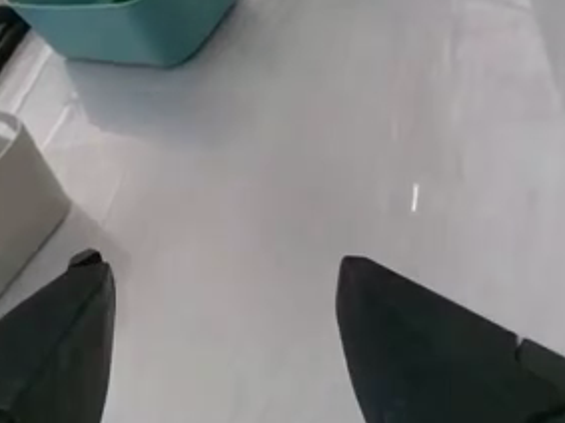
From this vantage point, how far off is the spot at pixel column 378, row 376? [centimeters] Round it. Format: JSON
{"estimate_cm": 9}
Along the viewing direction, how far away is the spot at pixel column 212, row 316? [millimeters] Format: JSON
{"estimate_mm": 379}
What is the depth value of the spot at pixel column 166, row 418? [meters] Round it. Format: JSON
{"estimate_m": 0.35}
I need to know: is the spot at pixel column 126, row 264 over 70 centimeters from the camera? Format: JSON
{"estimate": false}
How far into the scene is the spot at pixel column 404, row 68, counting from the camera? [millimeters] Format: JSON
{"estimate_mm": 454}
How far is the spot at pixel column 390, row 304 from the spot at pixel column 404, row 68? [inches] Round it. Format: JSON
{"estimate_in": 15}
